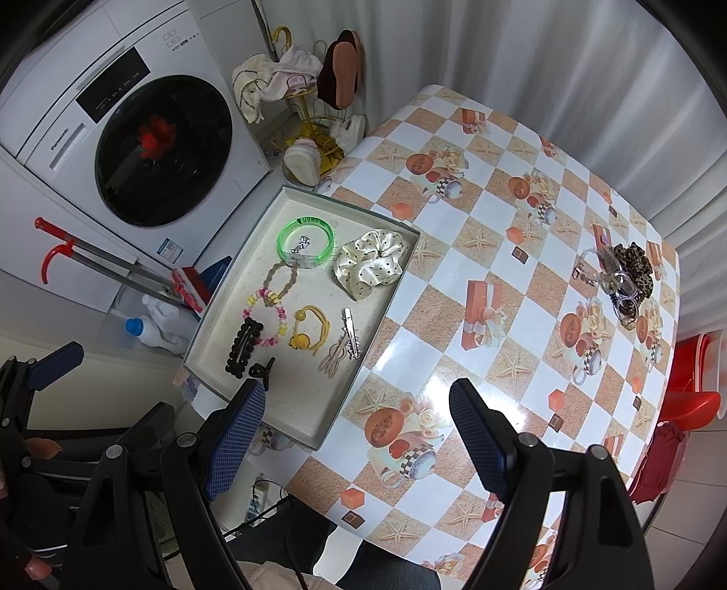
> Need to know if point x=154, y=285 is further from the camera than point x=289, y=360.
Yes.
> Which of these two is further from the camera: point x=206, y=506, point x=302, y=479?
Point x=302, y=479.
> Which one is deeper in the image, point x=428, y=153 or point x=460, y=499?
Point x=428, y=153.
> Report the depth value at point x=510, y=187. Report lengths in centimeters.
39.0 cm.
> Between point x=206, y=506 and point x=302, y=479, what's the distance? Report lengths in centimeters.
30.5 cm.
